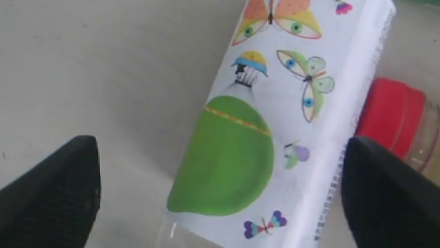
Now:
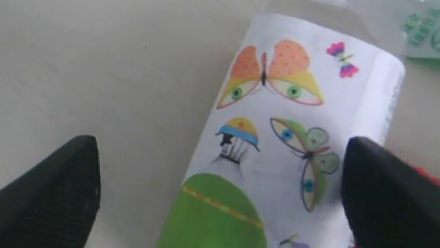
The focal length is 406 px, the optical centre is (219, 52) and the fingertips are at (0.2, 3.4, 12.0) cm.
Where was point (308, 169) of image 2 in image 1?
[308, 90]
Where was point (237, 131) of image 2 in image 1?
[249, 61]
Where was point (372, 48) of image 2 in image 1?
out of view
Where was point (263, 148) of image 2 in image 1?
[270, 74]
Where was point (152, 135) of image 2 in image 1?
[176, 75]
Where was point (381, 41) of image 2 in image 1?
out of view
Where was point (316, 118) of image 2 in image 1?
[315, 49]
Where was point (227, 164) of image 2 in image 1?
[241, 88]
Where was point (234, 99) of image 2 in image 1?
[246, 36]
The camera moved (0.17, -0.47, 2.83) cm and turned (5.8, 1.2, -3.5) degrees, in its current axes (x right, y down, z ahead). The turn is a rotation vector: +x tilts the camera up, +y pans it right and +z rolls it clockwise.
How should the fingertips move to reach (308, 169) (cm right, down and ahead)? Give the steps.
Same point in image 1: (308, 90)
Lens distortion: small
With the camera's turn undone = (308, 90) rotated by (-5.8, -1.2, 3.5) degrees = (297, 137)
Shift in y = 137 - 169 = -32 px
Pixels from centre = 137 - 52 = 85 px
Depth = (focal length * move down - pixels from centre * move ahead) / shift = (406 * (-0.47) - 85 * 2.83) / (-32) = (-190.82 - 240.55) / (-32) = -431.37 / (-32) = 13.5 cm
Right of the camera = (x - centre x) * depth / focal length = (308 - 219) * 13.5 / 406 = 3.0 cm
Down from the camera = (y - centre y) * depth / focal length = (169 - 52) * 13.5 / 406 = 3.9 cm
Offset = (right, down, depth) - fingertips = (3.0, 3.9, 13.5) - (0.2, 3.4, 12.0) = (2.8, 0.5, 1.5) cm
Would the fingertips close on that exact spot? maybe
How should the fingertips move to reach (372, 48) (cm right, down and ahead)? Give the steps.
Same point in image 1: out of view, so can't triangulate
Estimated depth ~ 14.1 cm
Right of the camera = (x - centre x) * depth / focal length = (372 - 219) * 14.1 / 406 = 5.3 cm
Down from the camera = (y - centre y) * depth / focal length = (48 - 52) * 14.1 / 406 = -0.1 cm
Offset = (right, down, depth) - fingertips = (5.3, -0.1, 14.1) - (0.2, 3.4, 12.0) = (5.1, -3.5, 2.1) cm
Would the fingertips close on that exact spot? no
